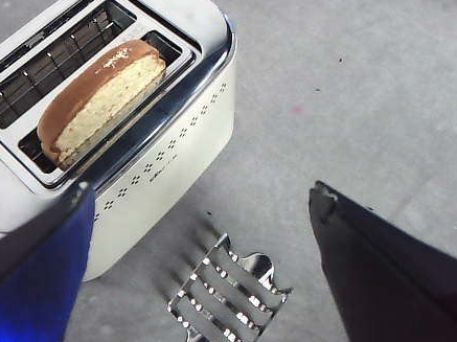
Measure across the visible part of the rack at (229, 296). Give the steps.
Real span ≈ 8.5 cm
Opposite edges: (188, 277), (263, 330)
Span in the image = √((263 − 188)² + (330 − 277)²) = 92 px
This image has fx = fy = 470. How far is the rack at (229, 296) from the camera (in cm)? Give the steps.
Depth = focal length × real span / span in the image = 470 × 8.5 / 92 = 43.4 cm
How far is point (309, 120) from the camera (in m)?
0.549
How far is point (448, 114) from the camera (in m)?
0.544
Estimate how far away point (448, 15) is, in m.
0.613
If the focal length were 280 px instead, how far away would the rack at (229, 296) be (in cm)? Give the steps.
Depth = focal length × real span / span in the image = 280 × 8.5 / 92 = 25.9 cm
